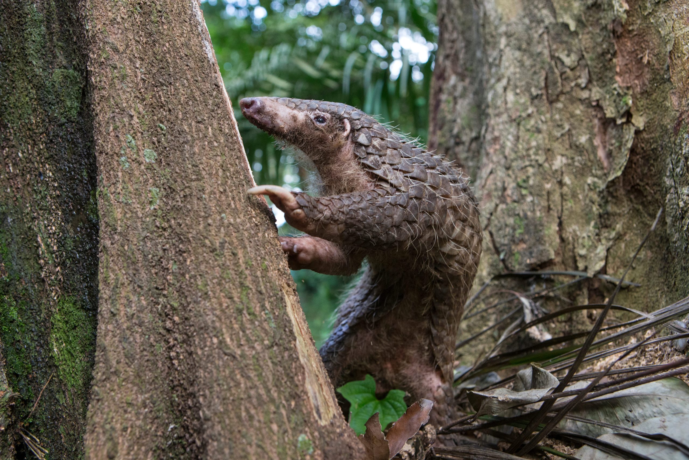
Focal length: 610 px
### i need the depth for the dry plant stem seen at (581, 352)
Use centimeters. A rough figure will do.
Around 64 centimeters.

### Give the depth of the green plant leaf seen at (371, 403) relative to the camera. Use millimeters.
Around 818 millimeters.

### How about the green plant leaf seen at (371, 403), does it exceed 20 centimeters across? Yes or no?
No.

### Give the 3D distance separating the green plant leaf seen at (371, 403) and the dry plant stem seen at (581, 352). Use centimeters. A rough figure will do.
Around 30 centimeters.

